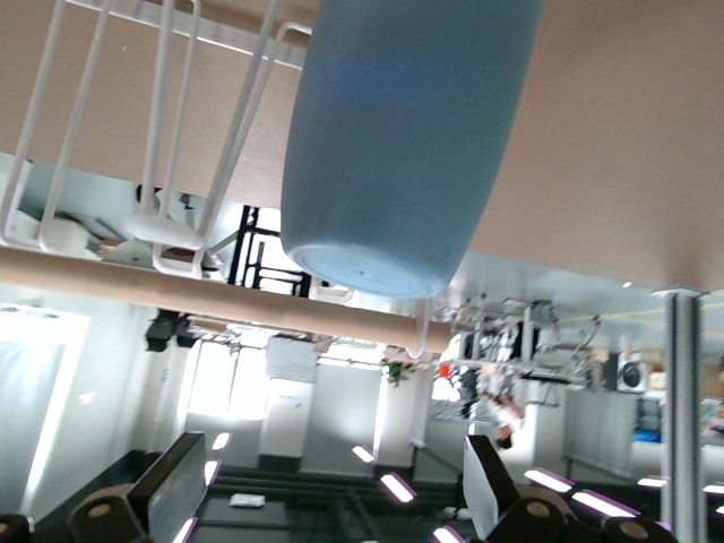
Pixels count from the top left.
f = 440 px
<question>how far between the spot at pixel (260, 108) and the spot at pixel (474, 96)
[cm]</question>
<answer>23.3</answer>
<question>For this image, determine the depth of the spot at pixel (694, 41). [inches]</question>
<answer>8.8</answer>
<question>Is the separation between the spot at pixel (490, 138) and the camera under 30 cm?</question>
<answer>Yep.</answer>
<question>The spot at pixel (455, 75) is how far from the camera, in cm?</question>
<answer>14.5</answer>
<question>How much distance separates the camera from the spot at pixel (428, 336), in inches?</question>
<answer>7.5</answer>
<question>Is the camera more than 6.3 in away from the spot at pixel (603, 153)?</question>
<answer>Yep.</answer>
